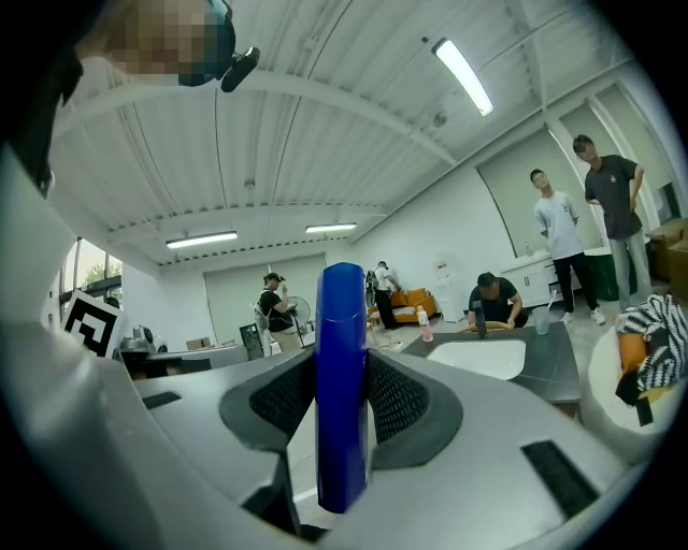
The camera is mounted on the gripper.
The surface at (x=440, y=289) is less than 450 cm from camera, true?
=> yes
The surface at (x=213, y=248) is less than 100 cm from camera, true?
=> no
The surface at (x=368, y=188) is less than 100 cm from camera, true?
=> no
The surface at (x=402, y=332) is less than 180 cm from camera, true?
=> no
The surface at (x=471, y=244) is less than 400 cm from camera, true?
=> yes
The surface at (x=320, y=178) is less than 400 cm from camera, true?
=> yes
How far from the surface at (x=320, y=178) is the surface at (x=471, y=244) in centimeters?
=> 278 cm
